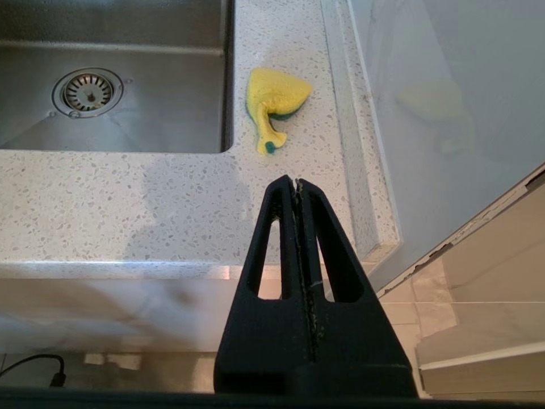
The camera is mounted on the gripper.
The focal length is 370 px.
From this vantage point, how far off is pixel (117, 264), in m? 0.268 m
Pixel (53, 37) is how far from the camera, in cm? 62.8 cm
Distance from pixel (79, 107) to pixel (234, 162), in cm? 41.4 cm
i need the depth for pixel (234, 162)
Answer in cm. 31.5 cm
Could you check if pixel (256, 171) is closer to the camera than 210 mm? no
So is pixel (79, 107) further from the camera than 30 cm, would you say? yes
